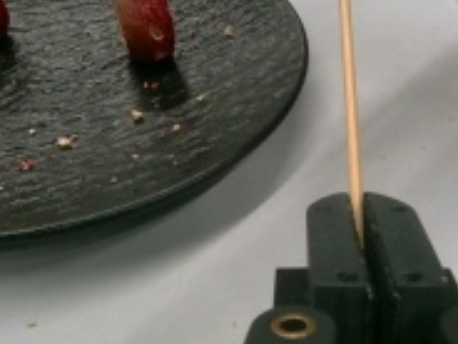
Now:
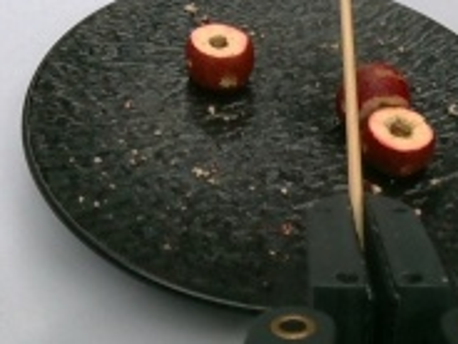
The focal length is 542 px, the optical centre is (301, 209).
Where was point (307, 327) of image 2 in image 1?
on the gripper
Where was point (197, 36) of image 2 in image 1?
out of view
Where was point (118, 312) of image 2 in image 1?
out of view
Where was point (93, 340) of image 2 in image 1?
out of view
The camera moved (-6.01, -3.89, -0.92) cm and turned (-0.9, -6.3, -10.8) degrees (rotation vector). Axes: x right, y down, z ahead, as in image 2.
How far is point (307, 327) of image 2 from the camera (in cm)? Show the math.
In image 1: it moves with the camera, so can't triangulate
Depth by eye ≈ 7.0 cm
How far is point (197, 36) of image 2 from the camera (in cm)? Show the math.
In image 1: out of view, so can't triangulate
Depth by eye ≈ 23.5 cm
